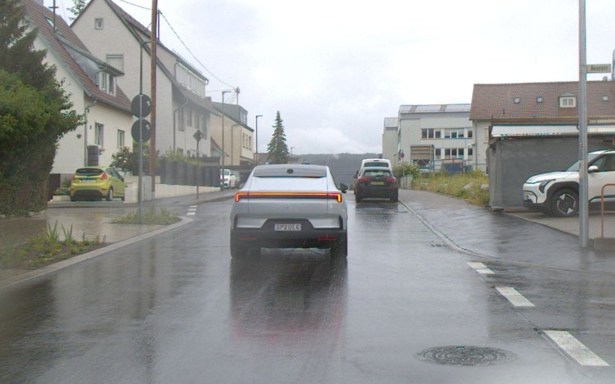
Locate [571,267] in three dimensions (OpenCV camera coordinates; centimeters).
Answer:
(394, 108, 1305)

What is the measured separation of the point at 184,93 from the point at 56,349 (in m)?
39.0

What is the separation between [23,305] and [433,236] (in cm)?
1083

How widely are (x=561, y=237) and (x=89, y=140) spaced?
104 feet

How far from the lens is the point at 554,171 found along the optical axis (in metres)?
21.7

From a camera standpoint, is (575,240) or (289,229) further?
(575,240)

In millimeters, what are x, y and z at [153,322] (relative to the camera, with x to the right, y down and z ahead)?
(-1470, 1194, 8732)

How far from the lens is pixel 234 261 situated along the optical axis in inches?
563

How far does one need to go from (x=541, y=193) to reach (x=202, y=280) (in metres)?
10.8

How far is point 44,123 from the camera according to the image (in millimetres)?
22366

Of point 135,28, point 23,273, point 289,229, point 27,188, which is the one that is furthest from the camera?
point 135,28

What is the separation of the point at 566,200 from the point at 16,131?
13.3 meters

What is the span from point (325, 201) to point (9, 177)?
11987 millimetres

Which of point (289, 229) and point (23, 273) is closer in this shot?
point (23, 273)

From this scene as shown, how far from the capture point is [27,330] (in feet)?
70.0

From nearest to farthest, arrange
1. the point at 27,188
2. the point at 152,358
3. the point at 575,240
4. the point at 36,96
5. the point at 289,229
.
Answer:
the point at 152,358
the point at 289,229
the point at 575,240
the point at 36,96
the point at 27,188

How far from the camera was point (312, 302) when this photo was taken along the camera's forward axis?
1413 cm

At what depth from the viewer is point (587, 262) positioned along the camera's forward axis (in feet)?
44.6

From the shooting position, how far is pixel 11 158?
23.2m

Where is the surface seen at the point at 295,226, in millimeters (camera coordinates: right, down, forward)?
(-193, 518, 14069)

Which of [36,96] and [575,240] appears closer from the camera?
[575,240]

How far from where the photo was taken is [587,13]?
15.3 metres

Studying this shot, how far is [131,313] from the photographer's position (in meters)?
9.51
